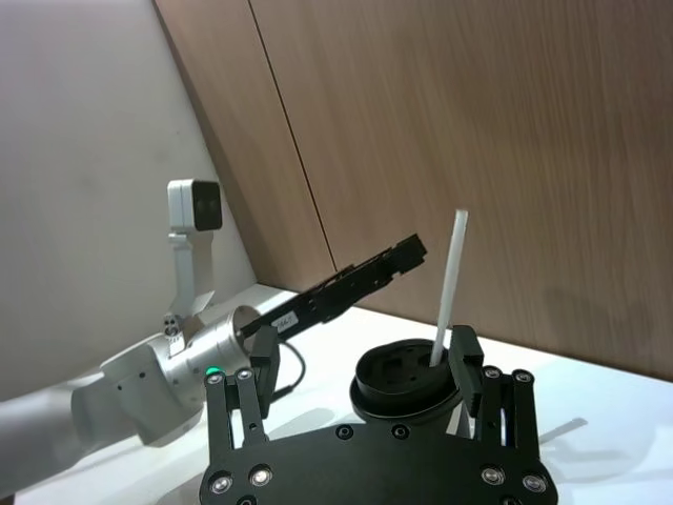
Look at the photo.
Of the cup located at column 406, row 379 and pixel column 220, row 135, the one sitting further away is pixel column 220, row 135.
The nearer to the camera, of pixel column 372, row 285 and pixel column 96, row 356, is pixel column 372, row 285.
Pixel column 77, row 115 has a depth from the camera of 0.76 m.
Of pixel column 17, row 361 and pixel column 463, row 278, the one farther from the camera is pixel column 17, row 361.
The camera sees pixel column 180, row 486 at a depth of 0.43 m.
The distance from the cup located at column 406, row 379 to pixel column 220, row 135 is 0.69 m.
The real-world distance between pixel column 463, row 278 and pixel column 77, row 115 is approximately 0.74 m.
